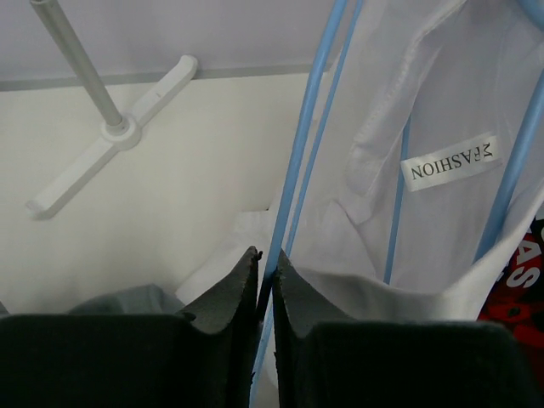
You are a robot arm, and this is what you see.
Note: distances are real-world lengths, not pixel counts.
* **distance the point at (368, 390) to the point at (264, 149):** 54.9 cm
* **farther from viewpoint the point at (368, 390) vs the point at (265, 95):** The point at (265, 95)
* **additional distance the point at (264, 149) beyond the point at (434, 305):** 47.0 cm
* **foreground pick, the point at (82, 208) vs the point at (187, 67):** The point at (82, 208)
